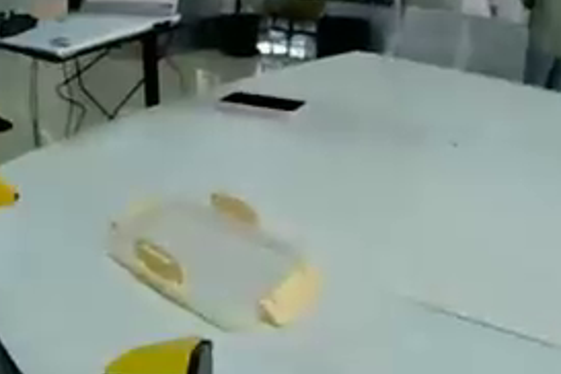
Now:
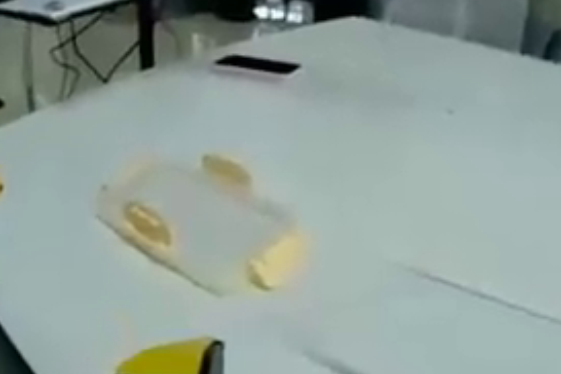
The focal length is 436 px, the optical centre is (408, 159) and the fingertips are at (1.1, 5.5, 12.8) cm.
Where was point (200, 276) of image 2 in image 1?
[210, 313]
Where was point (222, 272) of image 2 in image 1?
[233, 309]
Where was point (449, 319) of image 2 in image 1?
[457, 350]
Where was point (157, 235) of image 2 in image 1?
[169, 273]
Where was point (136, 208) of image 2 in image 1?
[147, 246]
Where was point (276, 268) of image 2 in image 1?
[286, 305]
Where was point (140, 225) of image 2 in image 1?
[152, 263]
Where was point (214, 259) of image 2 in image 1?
[225, 297]
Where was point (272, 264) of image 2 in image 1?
[282, 301]
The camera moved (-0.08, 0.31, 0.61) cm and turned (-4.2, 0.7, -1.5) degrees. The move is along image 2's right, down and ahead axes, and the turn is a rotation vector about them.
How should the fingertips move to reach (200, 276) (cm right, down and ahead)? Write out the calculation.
Match in image 1: (210, 313)
Lens distortion: too large to triangulate
Depth ≈ 27.5 cm
Right of the camera ≈ -14.7 cm
Down from the camera ≈ 8.3 cm
From the fingertips = (right, down, depth) - fingertips = (-14.7, 8.3, 27.5) - (1.1, 5.5, 12.8) = (-15.8, 2.8, 14.7) cm
Would closing now pinch that exact spot? no
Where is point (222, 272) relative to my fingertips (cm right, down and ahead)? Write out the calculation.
Match in image 1: (233, 309)
Lens distortion: too large to triangulate
Depth ≈ 28.4 cm
Right of the camera ≈ -13.3 cm
Down from the camera ≈ 8.1 cm
From the fingertips = (right, down, depth) - fingertips = (-13.3, 8.1, 28.4) - (1.1, 5.5, 12.8) = (-14.4, 2.6, 15.6) cm
Would closing now pinch that exact spot? no
